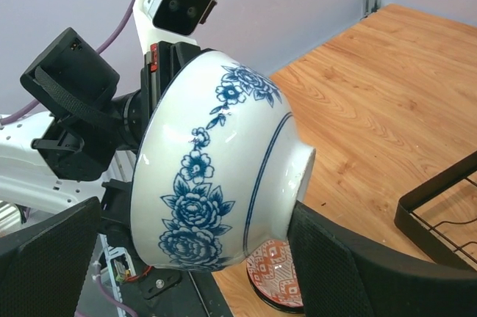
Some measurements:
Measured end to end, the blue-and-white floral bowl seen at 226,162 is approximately 9.3 centimetres.
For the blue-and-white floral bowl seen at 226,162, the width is 6.6 centimetres.
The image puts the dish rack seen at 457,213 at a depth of 43.1 centimetres.
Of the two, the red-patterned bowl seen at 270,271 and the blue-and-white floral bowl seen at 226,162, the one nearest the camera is the blue-and-white floral bowl.
